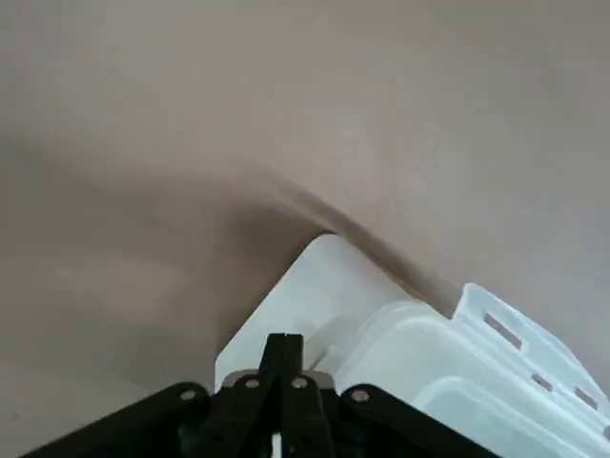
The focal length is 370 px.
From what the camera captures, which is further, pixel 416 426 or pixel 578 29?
pixel 578 29

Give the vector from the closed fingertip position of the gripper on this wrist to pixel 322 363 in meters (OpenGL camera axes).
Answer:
(0.015, -0.004, -0.001)

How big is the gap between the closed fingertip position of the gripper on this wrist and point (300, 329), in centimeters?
3.6

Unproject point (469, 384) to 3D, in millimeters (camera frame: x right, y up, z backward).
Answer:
(62, -57, -140)

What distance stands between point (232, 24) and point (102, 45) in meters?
0.065

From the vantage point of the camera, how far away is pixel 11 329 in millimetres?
219

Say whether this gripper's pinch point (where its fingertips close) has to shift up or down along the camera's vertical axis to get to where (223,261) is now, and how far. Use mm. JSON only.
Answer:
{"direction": "up", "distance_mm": 33}

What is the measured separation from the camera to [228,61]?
198 millimetres

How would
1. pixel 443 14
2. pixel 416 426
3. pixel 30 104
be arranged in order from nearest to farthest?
pixel 416 426
pixel 30 104
pixel 443 14

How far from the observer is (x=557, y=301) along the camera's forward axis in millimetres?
344

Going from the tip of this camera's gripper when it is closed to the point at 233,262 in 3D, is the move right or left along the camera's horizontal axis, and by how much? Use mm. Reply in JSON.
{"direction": "left", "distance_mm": 39}

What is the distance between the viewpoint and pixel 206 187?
0.220 meters

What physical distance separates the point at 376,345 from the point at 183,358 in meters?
0.166

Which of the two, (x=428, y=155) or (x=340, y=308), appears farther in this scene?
(x=428, y=155)

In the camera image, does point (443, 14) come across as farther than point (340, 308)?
Yes

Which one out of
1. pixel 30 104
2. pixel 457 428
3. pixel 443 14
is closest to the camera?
pixel 457 428

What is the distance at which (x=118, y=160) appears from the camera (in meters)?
0.201

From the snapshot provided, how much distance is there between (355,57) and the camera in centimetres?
21.5

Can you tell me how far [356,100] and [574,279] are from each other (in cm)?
27.3

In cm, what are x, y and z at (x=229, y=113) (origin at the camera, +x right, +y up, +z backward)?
(-4.4, 6.8, -20.8)

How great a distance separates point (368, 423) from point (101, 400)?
233 mm

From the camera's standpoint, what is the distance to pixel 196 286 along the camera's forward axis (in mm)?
241

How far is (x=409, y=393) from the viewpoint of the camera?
13.4 cm

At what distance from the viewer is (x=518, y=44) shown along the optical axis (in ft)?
0.781

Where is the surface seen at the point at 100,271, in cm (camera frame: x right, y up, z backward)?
(-12.4, -2.2, -22.1)

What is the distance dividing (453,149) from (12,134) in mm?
259

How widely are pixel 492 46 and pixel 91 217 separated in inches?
10.45
